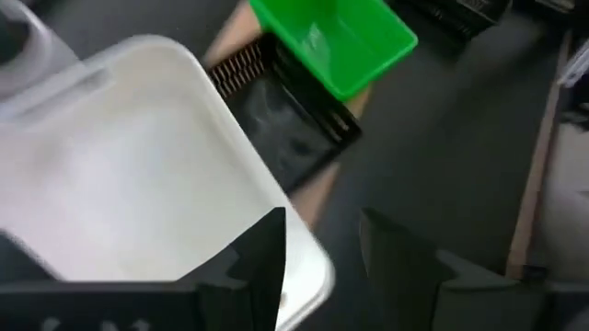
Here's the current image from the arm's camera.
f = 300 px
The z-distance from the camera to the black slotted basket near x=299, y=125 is 34.8 centimeters.
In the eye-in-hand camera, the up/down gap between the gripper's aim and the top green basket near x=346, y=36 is 8.2 centimeters up.
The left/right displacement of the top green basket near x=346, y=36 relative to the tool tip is 4.6 centimeters right.
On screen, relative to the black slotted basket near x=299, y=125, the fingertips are lower.
